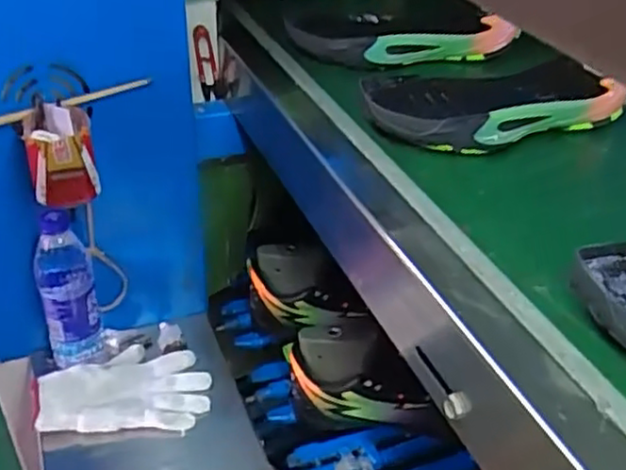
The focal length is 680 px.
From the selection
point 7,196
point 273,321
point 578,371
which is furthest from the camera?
point 273,321

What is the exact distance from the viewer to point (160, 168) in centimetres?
82.6

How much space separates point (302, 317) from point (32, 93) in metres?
0.44

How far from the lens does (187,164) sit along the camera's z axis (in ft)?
2.71

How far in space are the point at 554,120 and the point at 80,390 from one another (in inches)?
23.57

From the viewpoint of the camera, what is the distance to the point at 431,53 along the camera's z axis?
73.8cm

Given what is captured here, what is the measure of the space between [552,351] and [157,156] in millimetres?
554

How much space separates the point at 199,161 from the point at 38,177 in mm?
202

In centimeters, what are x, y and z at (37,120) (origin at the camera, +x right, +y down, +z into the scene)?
(-28.8, -12.0, 70.9)

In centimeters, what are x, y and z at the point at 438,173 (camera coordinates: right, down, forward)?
(10.9, -5.4, 58.9)

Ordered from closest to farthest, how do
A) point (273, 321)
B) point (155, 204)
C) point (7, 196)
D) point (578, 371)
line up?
point (578, 371) < point (7, 196) < point (155, 204) < point (273, 321)

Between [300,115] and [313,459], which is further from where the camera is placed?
[313,459]

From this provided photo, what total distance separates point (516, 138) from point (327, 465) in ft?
1.42

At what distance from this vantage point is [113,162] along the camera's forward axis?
31.44 inches

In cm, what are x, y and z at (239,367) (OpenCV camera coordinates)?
(-10.5, 19.1, 98.0)

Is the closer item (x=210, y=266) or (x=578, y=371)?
(x=578, y=371)

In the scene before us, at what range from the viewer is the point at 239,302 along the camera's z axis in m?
1.00

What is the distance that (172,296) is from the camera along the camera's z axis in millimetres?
930

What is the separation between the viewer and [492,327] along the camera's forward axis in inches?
16.03

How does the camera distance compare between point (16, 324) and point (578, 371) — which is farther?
point (16, 324)

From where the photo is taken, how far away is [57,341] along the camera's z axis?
0.82m

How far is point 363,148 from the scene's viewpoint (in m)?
0.59

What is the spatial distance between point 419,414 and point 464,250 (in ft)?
1.23
